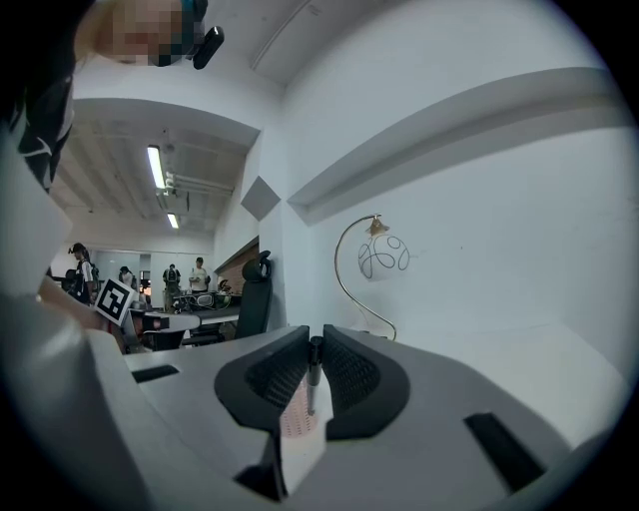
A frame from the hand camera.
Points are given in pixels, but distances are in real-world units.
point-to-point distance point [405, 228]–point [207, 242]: 6.291 m
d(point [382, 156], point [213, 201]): 4.368 m
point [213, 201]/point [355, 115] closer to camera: point [355, 115]
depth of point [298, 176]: 0.820 m
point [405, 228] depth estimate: 0.534 m
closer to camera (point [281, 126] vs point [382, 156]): point [382, 156]
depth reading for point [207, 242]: 4.889 m
